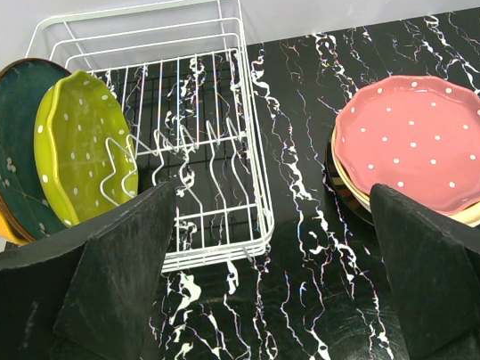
Question: Compared with panning right, does panning the camera left carry less or more chance of the pink plate at (422, 136) blocking the middle of the view?
a. less b. more
Answer: a. less

Question: Which side edge, right or left, could the pink plate at (422, 136) reach only after the longer sideways trip?
a. right b. left
Answer: b. left

Question: If I poke the yellow-green dotted plate at (79, 114) on its right side, will it slide toward the centre of the photo?
a. yes b. no
Answer: b. no

Question: To put the dark green plate at (22, 83) dead centre, is aiming the camera a bit more to the left the correct fix?
a. no b. yes
Answer: b. yes

